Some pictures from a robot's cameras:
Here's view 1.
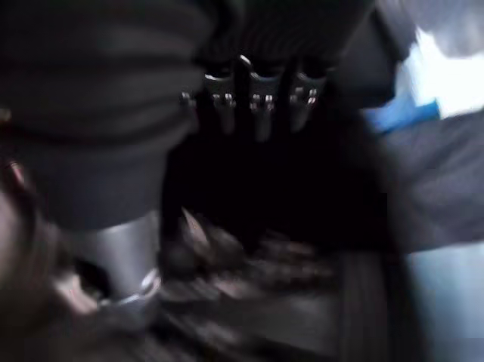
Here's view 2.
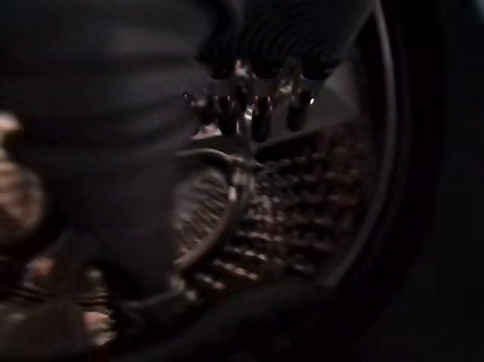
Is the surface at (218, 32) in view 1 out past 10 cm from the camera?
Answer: no
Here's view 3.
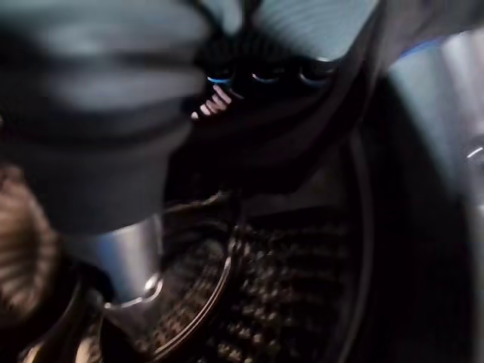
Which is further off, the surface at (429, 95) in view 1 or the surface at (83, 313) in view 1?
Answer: the surface at (429, 95) in view 1
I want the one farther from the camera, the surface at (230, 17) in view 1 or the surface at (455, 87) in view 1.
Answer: the surface at (455, 87) in view 1
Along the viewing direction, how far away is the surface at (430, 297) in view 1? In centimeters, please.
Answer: 15.5 cm
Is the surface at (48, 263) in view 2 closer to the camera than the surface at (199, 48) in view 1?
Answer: no
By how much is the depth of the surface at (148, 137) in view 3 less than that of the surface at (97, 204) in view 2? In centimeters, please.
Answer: 2.9 cm
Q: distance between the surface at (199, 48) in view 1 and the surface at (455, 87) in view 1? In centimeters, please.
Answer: 17.0 cm
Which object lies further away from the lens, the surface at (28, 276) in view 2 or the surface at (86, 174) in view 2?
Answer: the surface at (28, 276) in view 2
